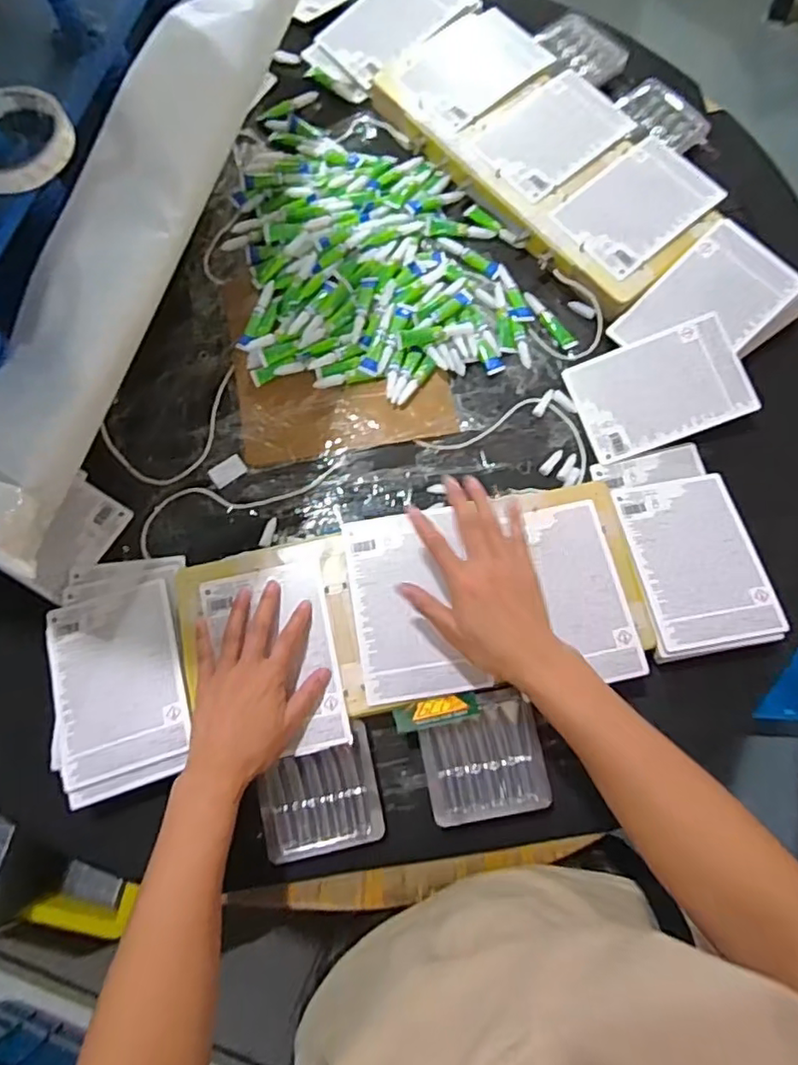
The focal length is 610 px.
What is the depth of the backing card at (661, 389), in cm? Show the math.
Edge pixels: (580, 421), (740, 360)
True size: about 18.2 cm
Size in pixels = sqrt((740 - 580)^2 + (421 - 360)^2) = 171 px
Distance = focal length * true size / size in pixels = 610 * 18.2 / 171 = 64.9 cm
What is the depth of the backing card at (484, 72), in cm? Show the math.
Edge pixels: (409, 112), (522, 29)
True size: about 17.5 cm
Size in pixels = sqrt((522 - 409)^2 + (112 - 29)^2) = 140 px
Distance = focal length * true size / size in pixels = 610 * 17.5 / 140 = 76.2 cm
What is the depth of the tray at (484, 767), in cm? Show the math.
Edge pixels: (481, 694), (507, 817)
True size: about 11.4 cm
Size in pixels = sqrt((507 - 481)^2 + (817 - 694)^2) = 126 px
Distance = focal length * true size / size in pixels = 610 * 11.4 / 126 = 55.2 cm
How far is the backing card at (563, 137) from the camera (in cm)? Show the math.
Edge pixels: (495, 177), (604, 95)
True size: about 15.9 cm
Size in pixels = sqrt((604 - 495)^2 + (177 - 95)^2) = 136 px
Distance = focal length * true size / size in pixels = 610 * 15.9 / 136 = 71.3 cm
